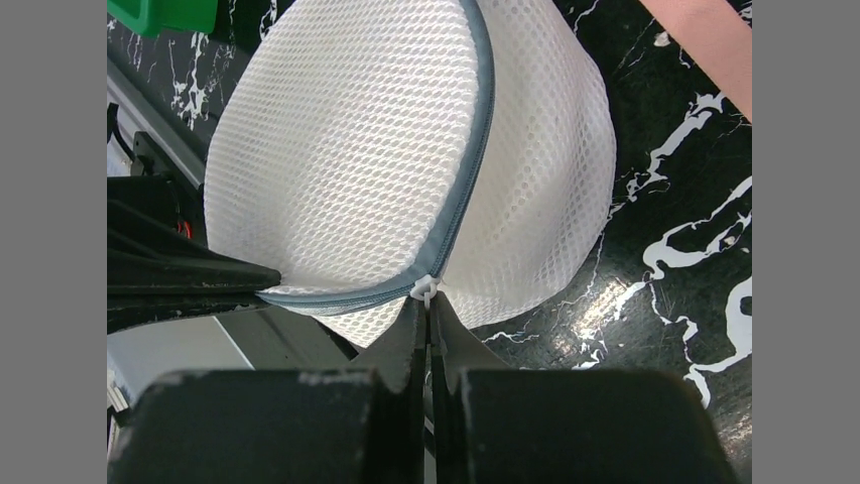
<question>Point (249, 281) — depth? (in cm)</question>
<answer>about 14.5 cm</answer>
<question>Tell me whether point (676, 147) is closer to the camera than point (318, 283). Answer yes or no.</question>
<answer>no</answer>
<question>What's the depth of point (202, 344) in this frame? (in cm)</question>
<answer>about 48.2 cm</answer>
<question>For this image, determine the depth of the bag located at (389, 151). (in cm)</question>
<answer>about 15.1 cm</answer>
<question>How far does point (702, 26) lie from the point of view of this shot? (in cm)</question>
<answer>about 16.7 cm</answer>
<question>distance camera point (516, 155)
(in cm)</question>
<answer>about 14.5 cm</answer>
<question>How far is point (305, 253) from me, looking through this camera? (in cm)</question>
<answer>about 15.9 cm</answer>
